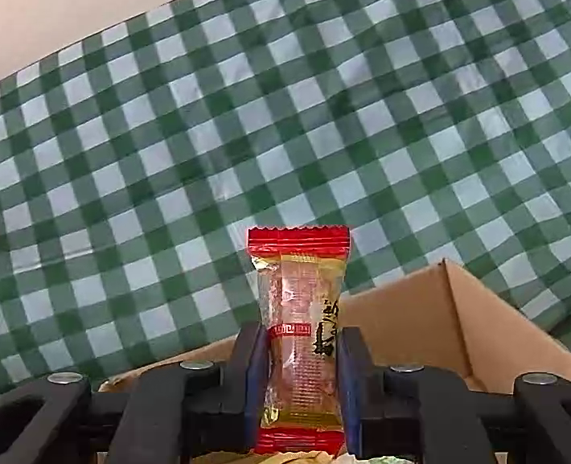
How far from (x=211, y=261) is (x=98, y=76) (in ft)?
0.85

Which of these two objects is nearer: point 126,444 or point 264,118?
point 126,444

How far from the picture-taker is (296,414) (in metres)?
0.12

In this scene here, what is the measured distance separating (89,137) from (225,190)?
175 mm

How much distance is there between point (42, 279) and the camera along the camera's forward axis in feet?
2.09

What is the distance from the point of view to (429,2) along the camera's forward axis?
660 mm

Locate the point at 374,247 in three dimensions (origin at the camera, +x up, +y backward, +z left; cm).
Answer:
(-1.7, -64.9, -9.6)

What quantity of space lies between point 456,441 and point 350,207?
0.59 meters

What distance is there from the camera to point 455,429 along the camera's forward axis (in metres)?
0.08

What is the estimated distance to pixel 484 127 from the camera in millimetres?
646

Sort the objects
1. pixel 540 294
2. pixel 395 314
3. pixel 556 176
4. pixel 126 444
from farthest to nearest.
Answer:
pixel 556 176, pixel 540 294, pixel 395 314, pixel 126 444

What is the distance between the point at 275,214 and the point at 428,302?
0.26 metres

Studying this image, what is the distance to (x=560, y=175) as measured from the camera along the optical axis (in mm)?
615

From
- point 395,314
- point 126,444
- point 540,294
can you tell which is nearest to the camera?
point 126,444

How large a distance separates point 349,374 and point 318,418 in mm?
18

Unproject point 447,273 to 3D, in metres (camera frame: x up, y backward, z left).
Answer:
(-0.031, -0.436, -0.120)

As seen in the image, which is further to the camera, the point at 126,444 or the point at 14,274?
the point at 14,274

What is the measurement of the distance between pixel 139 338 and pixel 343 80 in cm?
36.0

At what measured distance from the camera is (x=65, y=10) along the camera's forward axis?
2.605ft

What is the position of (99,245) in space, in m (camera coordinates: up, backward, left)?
(-0.017, -0.663, 0.212)

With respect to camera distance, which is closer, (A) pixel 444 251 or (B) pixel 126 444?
(B) pixel 126 444

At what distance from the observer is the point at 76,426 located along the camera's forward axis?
83 mm

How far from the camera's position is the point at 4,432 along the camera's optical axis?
7.8 cm
